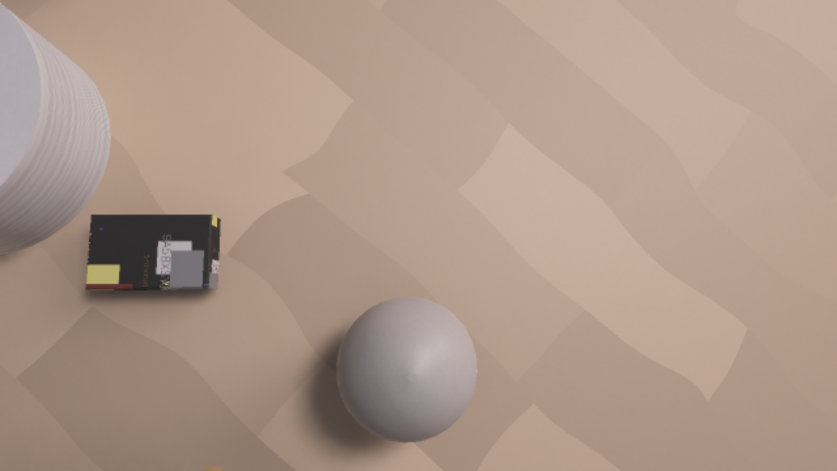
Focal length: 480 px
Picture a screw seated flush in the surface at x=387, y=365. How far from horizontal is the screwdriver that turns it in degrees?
69°
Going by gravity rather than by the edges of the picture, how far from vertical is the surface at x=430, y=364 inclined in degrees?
74°
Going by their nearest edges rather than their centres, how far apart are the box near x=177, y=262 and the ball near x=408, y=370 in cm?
6.4 centimeters
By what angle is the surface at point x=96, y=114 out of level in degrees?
90°
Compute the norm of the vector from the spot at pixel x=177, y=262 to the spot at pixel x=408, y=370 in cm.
11.4 centimeters
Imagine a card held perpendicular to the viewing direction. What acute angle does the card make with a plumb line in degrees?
80°
